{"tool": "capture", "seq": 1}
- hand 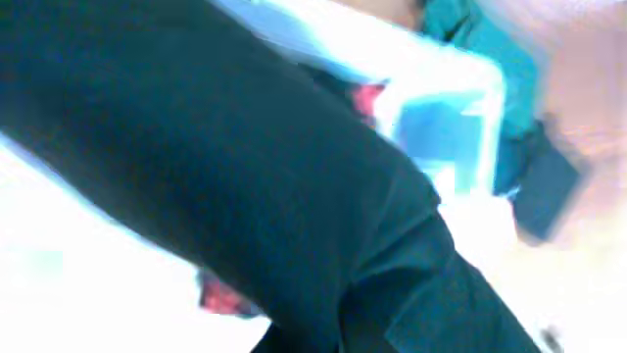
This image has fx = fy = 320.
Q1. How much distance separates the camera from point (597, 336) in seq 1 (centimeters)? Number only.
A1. 67.4

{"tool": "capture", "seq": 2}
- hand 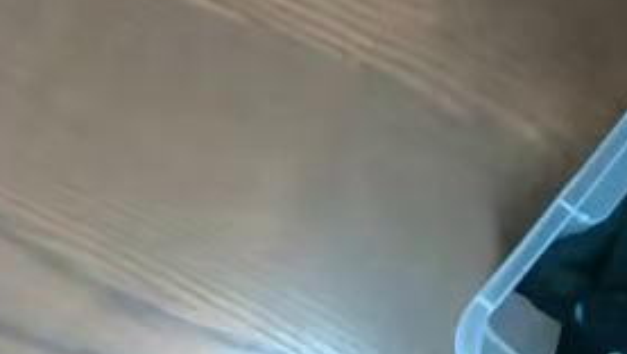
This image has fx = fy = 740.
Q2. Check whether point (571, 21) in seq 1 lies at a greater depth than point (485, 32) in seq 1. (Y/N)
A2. Y

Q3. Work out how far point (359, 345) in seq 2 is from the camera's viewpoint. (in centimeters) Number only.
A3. 46.1

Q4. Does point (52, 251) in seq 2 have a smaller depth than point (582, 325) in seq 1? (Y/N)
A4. Y

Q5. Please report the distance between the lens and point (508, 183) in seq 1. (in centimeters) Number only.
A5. 49.4

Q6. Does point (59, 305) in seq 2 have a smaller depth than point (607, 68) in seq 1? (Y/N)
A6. Y

